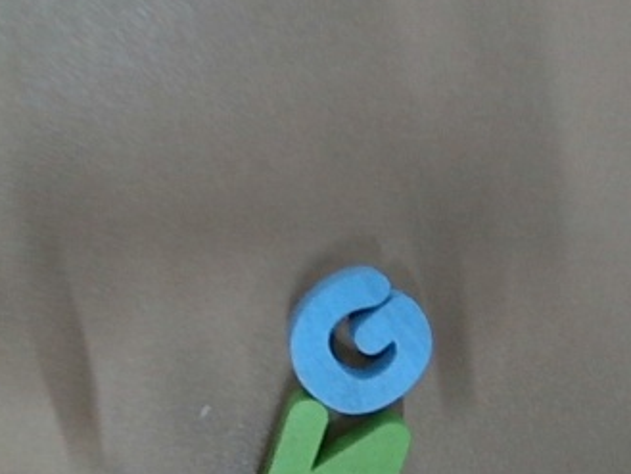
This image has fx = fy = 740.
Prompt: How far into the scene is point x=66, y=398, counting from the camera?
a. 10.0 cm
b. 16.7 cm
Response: b

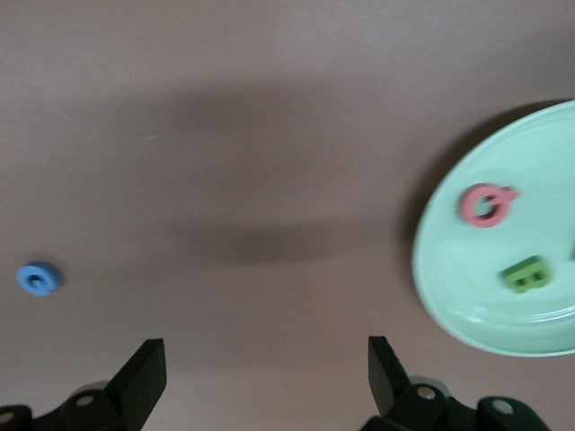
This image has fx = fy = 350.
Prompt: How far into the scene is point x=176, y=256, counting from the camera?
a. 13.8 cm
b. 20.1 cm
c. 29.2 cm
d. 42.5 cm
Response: c

